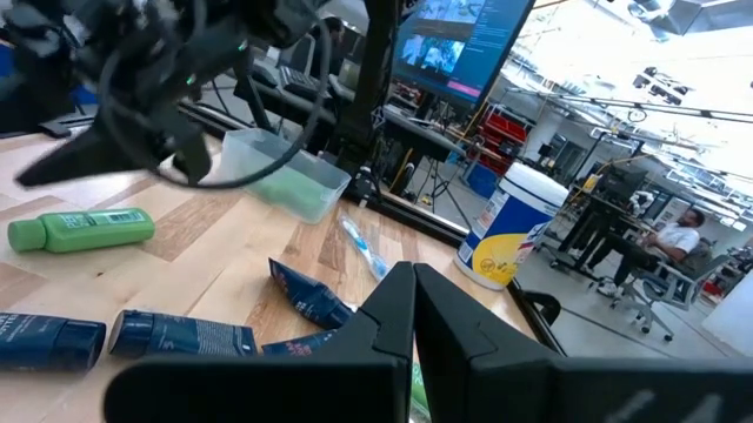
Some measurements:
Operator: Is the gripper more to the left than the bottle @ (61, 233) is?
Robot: No.
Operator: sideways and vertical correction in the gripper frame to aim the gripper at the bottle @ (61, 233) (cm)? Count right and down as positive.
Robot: (-26.1, 6.4)
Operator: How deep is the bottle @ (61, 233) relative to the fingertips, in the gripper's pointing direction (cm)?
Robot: 17.8
